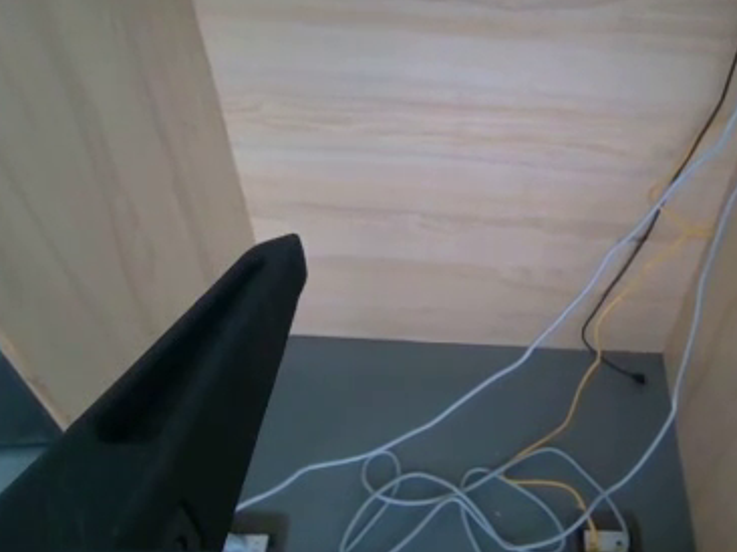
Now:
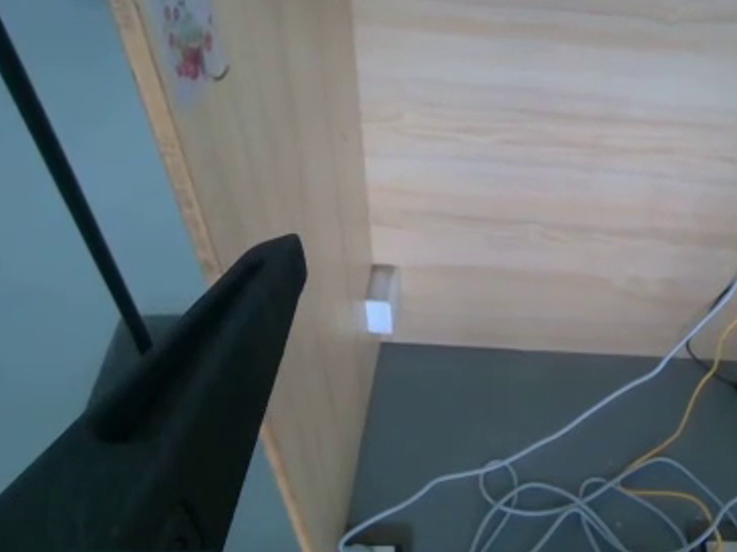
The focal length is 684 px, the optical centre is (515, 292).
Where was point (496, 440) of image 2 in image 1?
[384, 428]
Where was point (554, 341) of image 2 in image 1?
[453, 332]
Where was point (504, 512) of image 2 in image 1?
[382, 502]
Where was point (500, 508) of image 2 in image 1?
[378, 497]
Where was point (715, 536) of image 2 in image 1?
[589, 525]
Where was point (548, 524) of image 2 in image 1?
[425, 514]
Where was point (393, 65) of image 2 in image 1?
[241, 54]
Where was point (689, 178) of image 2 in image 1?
[556, 166]
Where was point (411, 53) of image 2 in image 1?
[256, 42]
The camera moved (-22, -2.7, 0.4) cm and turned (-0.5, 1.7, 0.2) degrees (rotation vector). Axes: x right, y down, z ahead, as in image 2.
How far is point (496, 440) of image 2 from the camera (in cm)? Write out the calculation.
In image 1: (384, 428)
Lens distortion: small
Corrected for the turn = (384, 428) rotated by (0.5, -1.7, -0.2) degrees = (364, 423)
Parallax in x = 364 − 496 = -132 px
Pixels from centre = 364 − 515 = -151 px
Depth = (focal length × move right − pixels from centre × move ahead) ÷ parallax = (684 × (-22) − (-151) × 0.4) ÷ (-132) = (-15048 − (-60.4)) ÷ (-132) = -14987.6 ÷ (-132) = 113.5 cm
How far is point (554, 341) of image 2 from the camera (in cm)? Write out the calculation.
In image 1: (453, 332)
Lens distortion: small
Corrected for the turn = (453, 332) rotated by (0.5, -1.7, -0.2) degrees = (433, 326)
Parallax in x = 433 − 554 = -121 px
Pixels from centre = 433 − 515 = -82 px
Depth = (focal length × move right − pixels from centre × move ahead) ÷ parallax = (684 × (-22) − (-82) × 0.4) ÷ (-121) = (-15048 − (-32.8)) ÷ (-121) = -15015.2 ÷ (-121) = 124.1 cm
